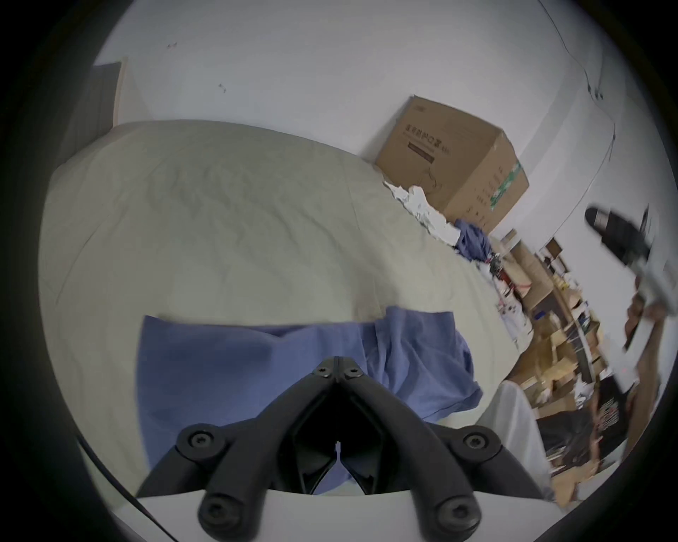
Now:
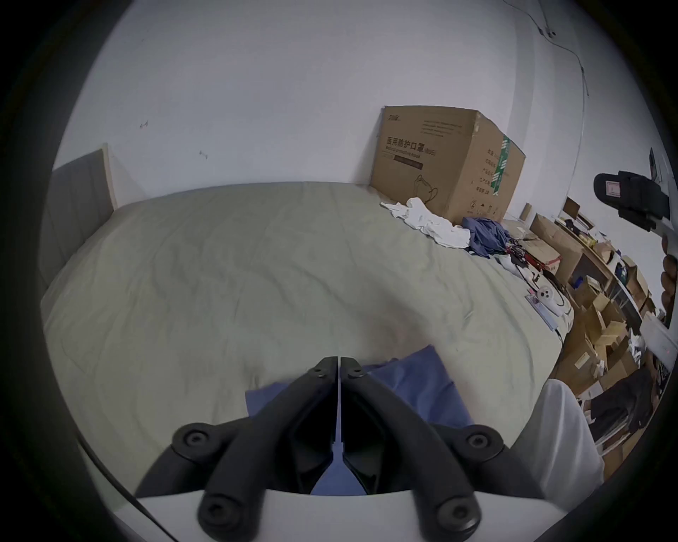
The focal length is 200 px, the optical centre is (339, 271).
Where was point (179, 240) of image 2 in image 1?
[182, 162]
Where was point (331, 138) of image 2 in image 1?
[353, 107]
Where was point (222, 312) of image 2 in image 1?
[224, 238]
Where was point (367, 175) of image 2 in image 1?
[375, 153]
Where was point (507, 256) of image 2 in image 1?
[487, 266]
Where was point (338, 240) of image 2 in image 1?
[343, 201]
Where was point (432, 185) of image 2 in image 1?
[437, 181]
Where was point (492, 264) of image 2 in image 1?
[472, 267]
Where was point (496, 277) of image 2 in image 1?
[474, 280]
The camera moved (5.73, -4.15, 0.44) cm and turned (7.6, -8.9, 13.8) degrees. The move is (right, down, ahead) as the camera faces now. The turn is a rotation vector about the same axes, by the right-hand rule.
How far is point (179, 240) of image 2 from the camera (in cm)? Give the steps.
Same point in image 1: (182, 162)
Lens distortion: too large to triangulate
Estimated depth ≈ 41.3 cm
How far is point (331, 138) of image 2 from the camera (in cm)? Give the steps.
Same point in image 1: (353, 107)
Lens distortion: too large to triangulate
Estimated depth ≈ 90.1 cm
